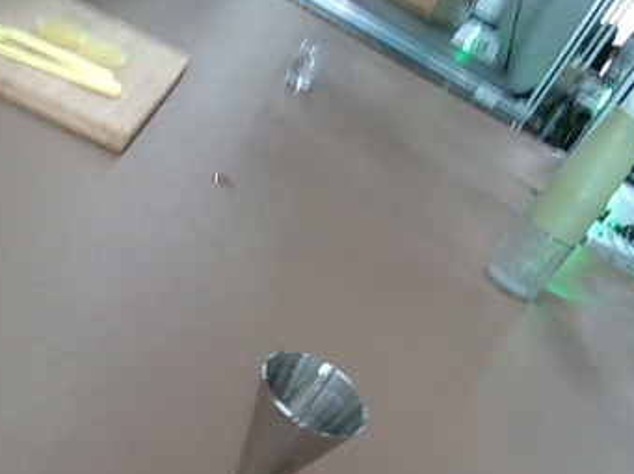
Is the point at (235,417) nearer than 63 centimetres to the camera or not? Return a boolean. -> true
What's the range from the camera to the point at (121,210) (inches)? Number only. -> 22.4
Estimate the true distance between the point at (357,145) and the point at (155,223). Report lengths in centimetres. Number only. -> 53.5
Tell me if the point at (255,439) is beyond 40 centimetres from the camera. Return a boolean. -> false
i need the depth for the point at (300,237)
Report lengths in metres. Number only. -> 0.699
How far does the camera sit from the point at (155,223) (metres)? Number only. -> 0.579
